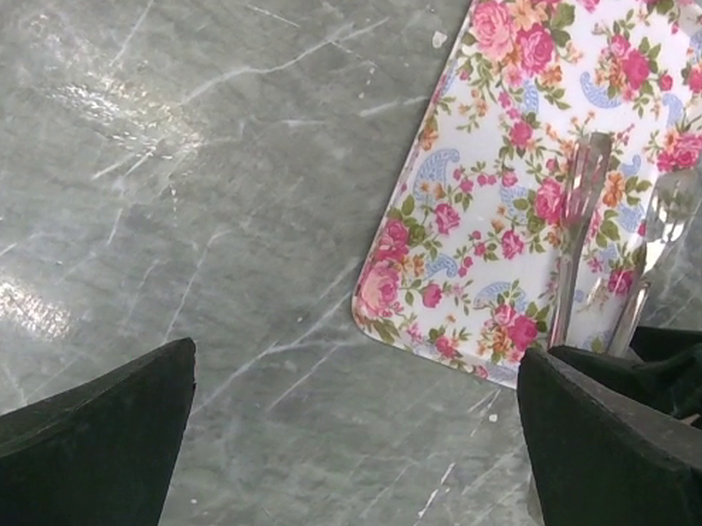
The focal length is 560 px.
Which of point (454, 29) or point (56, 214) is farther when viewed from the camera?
point (454, 29)

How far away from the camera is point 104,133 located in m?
0.290

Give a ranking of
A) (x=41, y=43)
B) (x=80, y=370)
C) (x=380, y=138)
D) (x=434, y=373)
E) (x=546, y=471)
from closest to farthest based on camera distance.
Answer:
(x=546, y=471) < (x=41, y=43) < (x=80, y=370) < (x=380, y=138) < (x=434, y=373)

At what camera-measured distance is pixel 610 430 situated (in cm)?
8.6

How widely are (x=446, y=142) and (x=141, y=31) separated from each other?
180mm

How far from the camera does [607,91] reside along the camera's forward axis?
383 millimetres

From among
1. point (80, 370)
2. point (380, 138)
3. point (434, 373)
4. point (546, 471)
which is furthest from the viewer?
point (434, 373)

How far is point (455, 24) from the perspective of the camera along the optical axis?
1.123ft

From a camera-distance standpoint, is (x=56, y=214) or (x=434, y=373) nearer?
(x=56, y=214)

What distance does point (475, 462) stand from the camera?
394mm

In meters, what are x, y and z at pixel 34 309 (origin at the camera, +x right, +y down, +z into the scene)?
(-0.162, 0.024, 0.290)

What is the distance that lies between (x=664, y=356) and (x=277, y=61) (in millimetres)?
315

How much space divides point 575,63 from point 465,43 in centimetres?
8.4

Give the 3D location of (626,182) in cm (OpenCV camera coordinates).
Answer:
(20.1, -5.9, 39.9)

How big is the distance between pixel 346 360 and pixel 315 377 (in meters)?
0.022

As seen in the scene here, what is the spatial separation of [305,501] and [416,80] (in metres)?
0.274

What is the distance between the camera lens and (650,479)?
73mm

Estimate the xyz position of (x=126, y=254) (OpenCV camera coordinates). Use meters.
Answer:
(-0.119, -0.004, 0.300)

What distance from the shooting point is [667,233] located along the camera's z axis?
1.384ft

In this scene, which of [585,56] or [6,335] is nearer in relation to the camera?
[6,335]

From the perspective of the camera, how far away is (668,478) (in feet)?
0.223

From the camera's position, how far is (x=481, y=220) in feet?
1.191

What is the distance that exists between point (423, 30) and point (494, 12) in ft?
0.163
